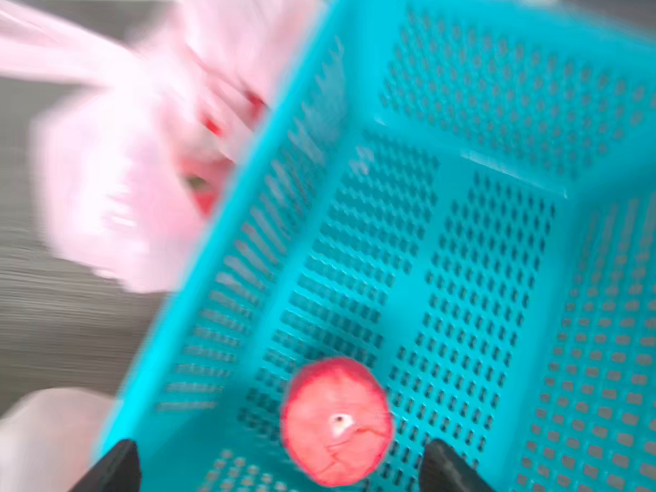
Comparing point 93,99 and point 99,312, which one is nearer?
point 93,99

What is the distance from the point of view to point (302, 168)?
0.266 metres

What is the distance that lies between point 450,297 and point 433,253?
0.035 m

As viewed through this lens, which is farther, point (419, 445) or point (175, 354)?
point (419, 445)

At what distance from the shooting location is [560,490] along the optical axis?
23.3cm

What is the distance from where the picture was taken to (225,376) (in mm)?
262

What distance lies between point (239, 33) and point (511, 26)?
0.581 feet

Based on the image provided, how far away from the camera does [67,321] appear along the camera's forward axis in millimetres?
300

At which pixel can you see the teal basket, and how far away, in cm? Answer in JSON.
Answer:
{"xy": [628, 214], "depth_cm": 28.1}

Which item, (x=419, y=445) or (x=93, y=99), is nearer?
(x=93, y=99)

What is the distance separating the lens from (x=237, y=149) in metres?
0.251

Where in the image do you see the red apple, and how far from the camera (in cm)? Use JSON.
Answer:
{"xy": [336, 422], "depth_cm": 21.8}

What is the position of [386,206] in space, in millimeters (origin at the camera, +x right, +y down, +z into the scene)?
(48, -32, 321)

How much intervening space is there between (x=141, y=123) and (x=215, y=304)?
0.112 m

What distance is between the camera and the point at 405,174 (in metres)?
0.331

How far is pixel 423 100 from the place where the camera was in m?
0.315

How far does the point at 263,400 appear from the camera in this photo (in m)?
0.277

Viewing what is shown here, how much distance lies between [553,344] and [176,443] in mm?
275

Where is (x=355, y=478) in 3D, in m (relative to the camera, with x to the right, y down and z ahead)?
(0.015, 0.128, 0.216)
